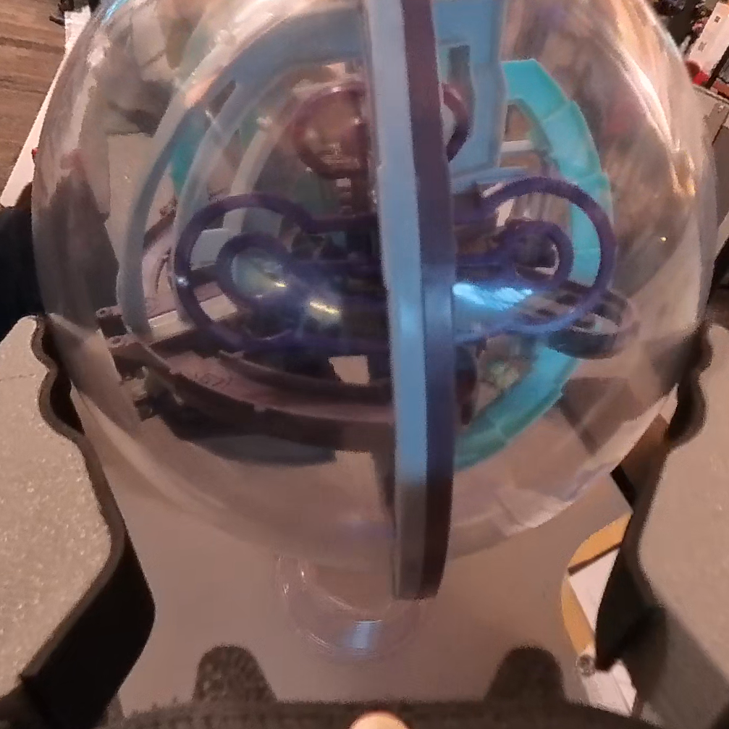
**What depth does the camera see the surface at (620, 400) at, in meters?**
0.105

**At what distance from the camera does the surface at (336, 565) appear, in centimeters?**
11.5

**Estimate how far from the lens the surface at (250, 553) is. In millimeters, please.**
419

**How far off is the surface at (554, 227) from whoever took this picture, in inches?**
3.7

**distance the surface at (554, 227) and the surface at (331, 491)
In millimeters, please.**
57

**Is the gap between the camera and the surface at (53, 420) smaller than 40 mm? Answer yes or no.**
no

